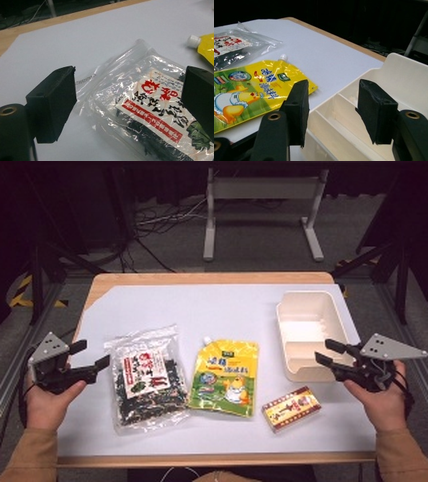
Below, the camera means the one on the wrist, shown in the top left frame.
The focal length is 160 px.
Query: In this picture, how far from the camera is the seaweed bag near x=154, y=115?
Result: 0.187 m.
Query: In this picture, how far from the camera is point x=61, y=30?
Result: 0.366 m.
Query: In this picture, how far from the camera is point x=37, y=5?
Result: 1.900 m.
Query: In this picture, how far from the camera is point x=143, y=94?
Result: 0.212 m.
